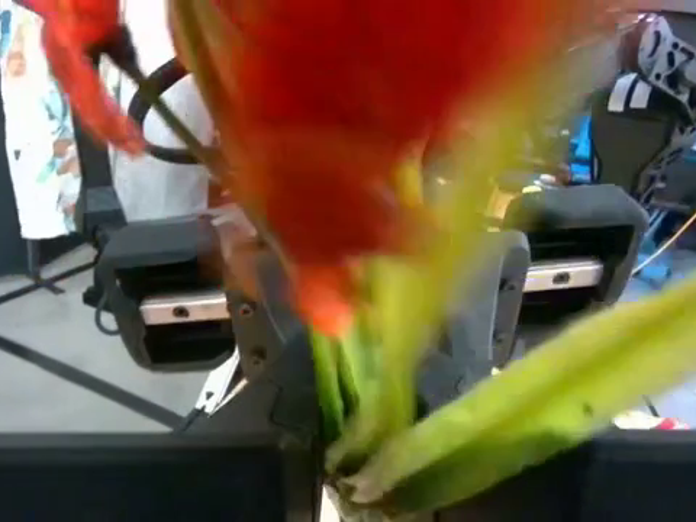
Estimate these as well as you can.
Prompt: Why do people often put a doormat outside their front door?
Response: To wipe dirt off shoes

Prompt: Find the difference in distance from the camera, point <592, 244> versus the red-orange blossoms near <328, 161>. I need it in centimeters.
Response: 10.3

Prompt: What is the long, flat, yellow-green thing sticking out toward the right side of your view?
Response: It looks like a leaf of the plant.

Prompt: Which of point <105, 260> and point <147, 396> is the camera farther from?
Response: point <147, 396>

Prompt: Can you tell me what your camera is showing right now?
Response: Blurry red flowers with green stems and leaves are held up close in front of black gripper parts, with a cluttered room and some hanging cloth in the background.

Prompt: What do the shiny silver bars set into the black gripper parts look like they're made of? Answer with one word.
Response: Metal

